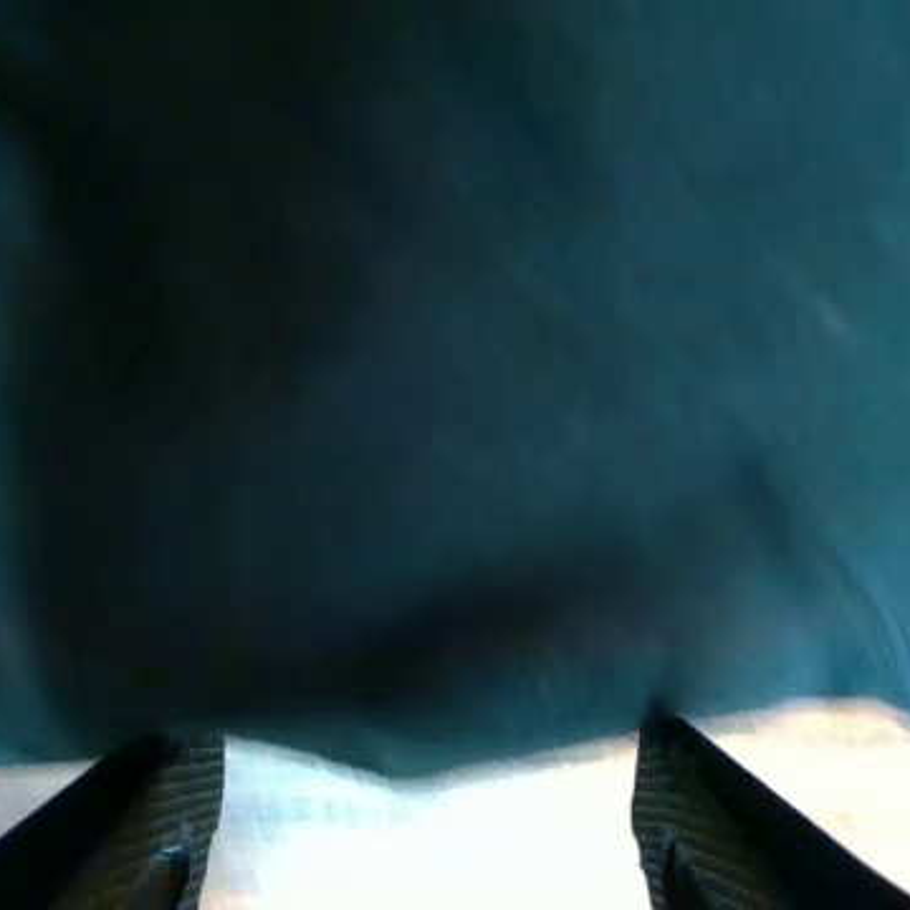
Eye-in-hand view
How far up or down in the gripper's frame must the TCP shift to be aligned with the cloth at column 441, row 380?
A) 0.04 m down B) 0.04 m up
B
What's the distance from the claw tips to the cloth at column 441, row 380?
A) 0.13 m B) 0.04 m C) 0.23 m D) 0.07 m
B
